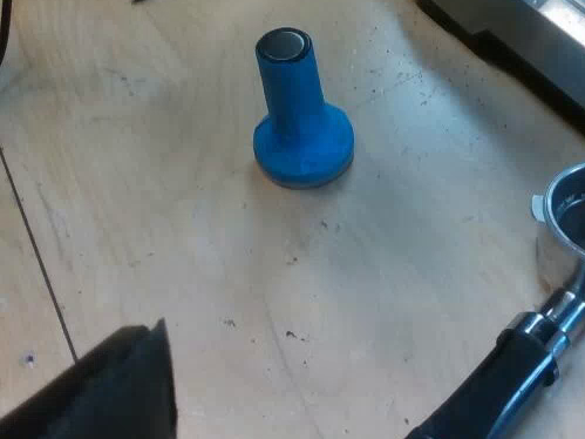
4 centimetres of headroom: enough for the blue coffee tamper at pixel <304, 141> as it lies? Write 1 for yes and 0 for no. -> 0
